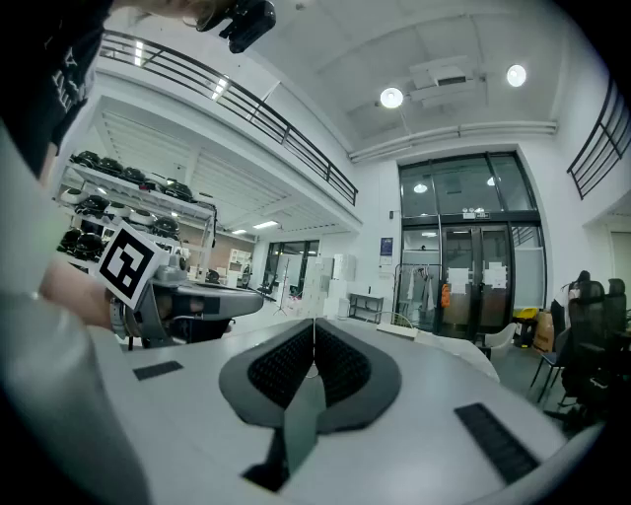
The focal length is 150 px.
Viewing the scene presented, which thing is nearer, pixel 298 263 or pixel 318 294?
pixel 318 294

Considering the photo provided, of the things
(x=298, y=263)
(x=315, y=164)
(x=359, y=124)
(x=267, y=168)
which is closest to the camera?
(x=267, y=168)

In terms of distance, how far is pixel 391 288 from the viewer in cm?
309.1

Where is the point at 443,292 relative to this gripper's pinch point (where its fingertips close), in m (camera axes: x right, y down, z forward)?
(2.413, 0.781, 2.191)

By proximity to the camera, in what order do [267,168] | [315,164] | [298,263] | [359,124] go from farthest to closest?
[298,263] → [359,124] → [315,164] → [267,168]

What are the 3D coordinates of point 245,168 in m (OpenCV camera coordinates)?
(-1.025, -1.167, 1.898)

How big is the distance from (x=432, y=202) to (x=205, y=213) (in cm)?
451.3

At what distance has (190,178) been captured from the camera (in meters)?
2.290

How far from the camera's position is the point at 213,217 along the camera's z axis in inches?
58.12

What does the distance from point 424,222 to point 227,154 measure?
4.086 m

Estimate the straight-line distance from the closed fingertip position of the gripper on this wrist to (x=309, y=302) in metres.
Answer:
4.123

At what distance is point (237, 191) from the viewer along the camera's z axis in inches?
119.49

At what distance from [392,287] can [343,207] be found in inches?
82.61

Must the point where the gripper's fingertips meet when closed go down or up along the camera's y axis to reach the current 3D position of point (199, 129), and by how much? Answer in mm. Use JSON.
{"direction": "up", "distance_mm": 1480}

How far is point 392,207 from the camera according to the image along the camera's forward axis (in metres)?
3.469

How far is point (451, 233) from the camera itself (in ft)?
8.868

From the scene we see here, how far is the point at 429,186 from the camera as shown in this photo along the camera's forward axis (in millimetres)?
3199

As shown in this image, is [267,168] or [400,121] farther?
[400,121]

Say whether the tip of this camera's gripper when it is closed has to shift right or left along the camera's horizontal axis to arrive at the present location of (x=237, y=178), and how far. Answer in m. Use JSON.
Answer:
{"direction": "left", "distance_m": 1.509}

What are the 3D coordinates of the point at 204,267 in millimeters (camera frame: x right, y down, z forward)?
(-1242, 211, 1425)

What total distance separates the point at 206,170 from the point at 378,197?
402.3cm

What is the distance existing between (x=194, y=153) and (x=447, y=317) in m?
5.503

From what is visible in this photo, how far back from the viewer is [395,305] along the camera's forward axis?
3.079m

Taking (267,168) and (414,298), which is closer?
(267,168)

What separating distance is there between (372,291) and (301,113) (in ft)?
15.046

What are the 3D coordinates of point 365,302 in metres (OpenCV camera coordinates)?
(1.127, 1.249, 3.285)

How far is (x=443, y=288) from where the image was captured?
2.327 meters
